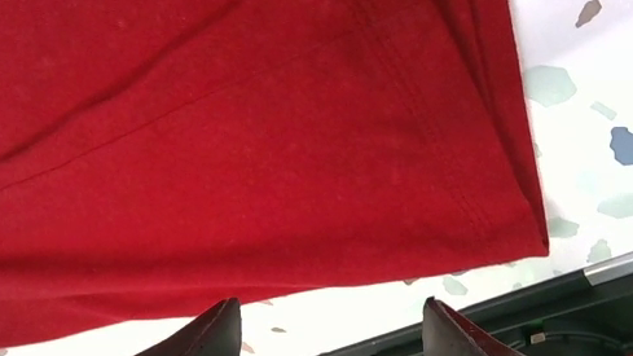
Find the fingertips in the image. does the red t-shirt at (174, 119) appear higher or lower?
Higher
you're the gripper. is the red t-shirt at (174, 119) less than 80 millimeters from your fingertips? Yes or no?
No
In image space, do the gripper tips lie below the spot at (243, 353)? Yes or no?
No
